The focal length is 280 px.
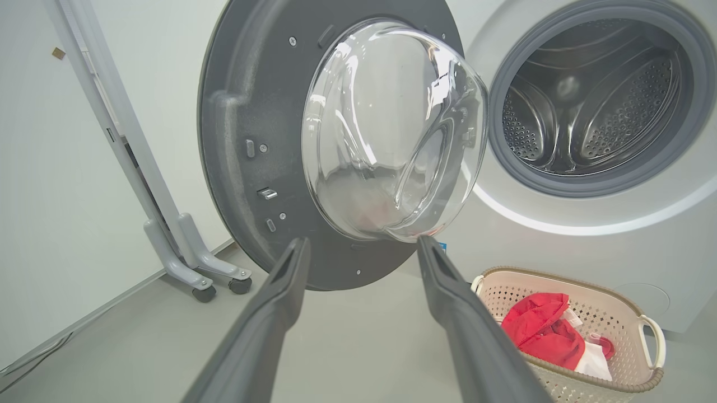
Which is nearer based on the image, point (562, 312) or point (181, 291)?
point (562, 312)

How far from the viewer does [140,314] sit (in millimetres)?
638

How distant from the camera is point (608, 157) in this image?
0.468 meters

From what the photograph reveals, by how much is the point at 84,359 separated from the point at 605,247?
1079 millimetres

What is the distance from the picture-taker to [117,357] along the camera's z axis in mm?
544

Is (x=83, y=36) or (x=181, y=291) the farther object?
(x=181, y=291)

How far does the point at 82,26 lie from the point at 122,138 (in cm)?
21.0

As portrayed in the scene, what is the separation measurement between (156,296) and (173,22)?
657 millimetres

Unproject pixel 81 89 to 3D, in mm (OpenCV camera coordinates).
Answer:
(-525, -197, 491)

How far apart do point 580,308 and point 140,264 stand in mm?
941

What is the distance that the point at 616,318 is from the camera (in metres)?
0.417

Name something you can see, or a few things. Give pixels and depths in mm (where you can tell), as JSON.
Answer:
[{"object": "grey stand", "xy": [168, 234], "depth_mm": 674}, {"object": "white wall", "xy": [50, 168]}]

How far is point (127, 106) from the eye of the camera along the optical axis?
1.747ft

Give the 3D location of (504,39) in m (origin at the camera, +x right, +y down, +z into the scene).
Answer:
(0.234, -0.245, 0.426)

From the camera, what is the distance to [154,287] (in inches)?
28.15

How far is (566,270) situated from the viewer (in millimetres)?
568

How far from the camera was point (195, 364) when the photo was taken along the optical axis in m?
0.546
